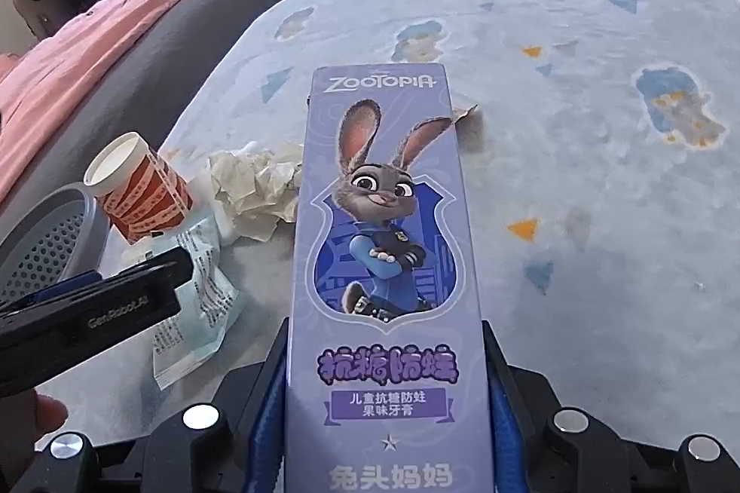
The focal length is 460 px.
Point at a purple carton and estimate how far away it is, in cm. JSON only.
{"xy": [387, 396], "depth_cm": 9.3}
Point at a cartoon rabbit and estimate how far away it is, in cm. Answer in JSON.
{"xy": [375, 191], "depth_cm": 12.1}
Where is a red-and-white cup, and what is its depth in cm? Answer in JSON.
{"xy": [136, 188], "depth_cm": 27.6}
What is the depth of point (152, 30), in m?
0.730
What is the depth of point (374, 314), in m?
0.104
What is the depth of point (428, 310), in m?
0.104
